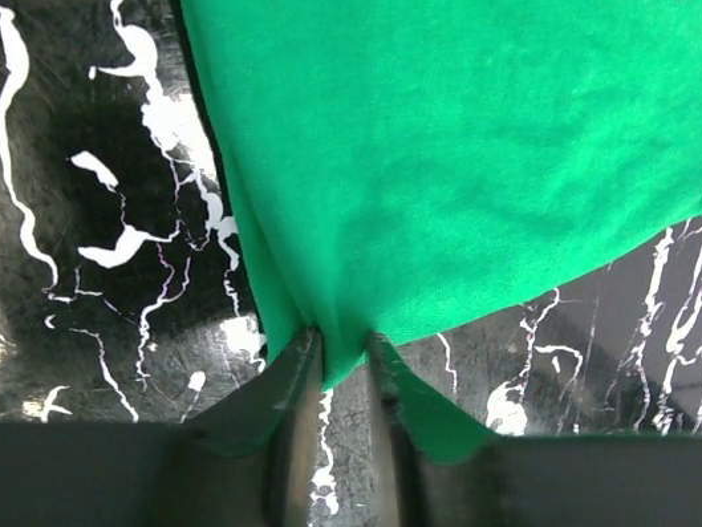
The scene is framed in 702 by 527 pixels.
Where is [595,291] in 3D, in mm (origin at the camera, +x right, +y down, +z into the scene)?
(112, 13, 236)

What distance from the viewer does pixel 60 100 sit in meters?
0.12

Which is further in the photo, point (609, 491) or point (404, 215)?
point (404, 215)

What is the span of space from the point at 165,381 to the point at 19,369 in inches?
1.47

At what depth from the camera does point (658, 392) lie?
0.30 meters

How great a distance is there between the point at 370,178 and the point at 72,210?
76 mm

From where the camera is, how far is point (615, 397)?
27.9cm

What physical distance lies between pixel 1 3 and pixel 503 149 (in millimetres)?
132

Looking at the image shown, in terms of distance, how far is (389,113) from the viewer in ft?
0.47

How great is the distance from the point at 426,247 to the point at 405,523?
10.2 cm

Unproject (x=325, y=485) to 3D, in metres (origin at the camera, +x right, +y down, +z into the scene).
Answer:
(-0.010, 0.086, 0.198)

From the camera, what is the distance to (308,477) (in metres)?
0.12

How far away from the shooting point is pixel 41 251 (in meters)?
0.12

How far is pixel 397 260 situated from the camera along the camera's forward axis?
0.15 meters

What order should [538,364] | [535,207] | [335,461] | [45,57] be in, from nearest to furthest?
1. [45,57]
2. [535,207]
3. [335,461]
4. [538,364]

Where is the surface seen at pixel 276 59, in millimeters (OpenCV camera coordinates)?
(-18, -49, 125)

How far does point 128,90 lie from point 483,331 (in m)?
0.15

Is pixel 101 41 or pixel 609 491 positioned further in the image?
pixel 101 41

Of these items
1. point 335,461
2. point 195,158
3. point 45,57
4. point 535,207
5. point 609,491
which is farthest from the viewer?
point 335,461

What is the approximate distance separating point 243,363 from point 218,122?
7.4 centimetres

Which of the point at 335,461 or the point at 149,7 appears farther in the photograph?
the point at 335,461

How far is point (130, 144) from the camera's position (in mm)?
126

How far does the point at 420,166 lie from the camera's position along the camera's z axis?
0.15 metres
